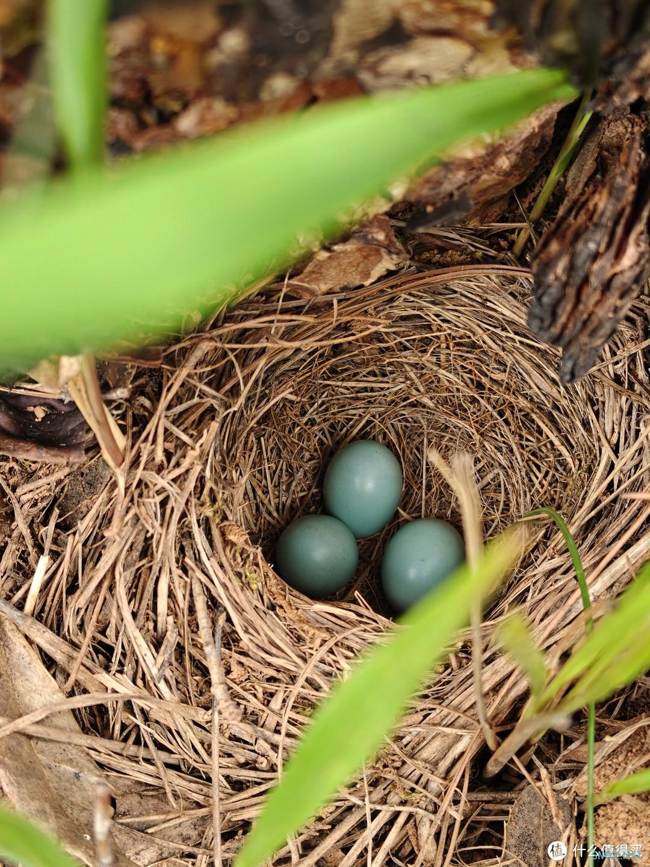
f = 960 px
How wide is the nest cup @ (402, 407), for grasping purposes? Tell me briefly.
The estimated width of the nest cup @ (402, 407) is 0.08 m.
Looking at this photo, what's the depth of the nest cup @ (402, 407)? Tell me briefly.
The camera is separated from the nest cup @ (402, 407) by 0.26 m.
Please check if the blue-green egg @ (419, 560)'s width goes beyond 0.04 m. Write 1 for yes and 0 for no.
0
